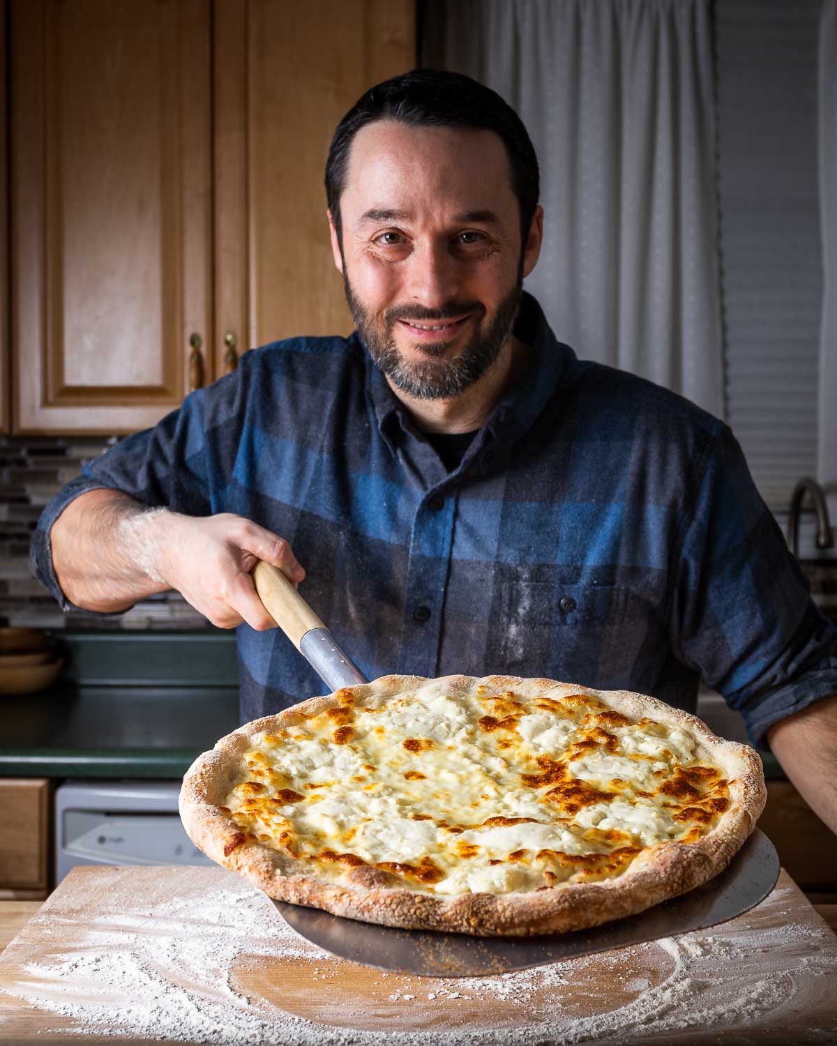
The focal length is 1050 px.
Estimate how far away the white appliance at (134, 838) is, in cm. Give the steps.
Opposite edges: (55, 880), (210, 861)
True size: about 32.8 cm
Size in pixels = sqrt((210 - 55)^2 + (880 - 861)^2) = 156 px
Distance from the camera = focal length * true size / size in pixels = 1050 * 32.8 / 156 = 220.8 cm
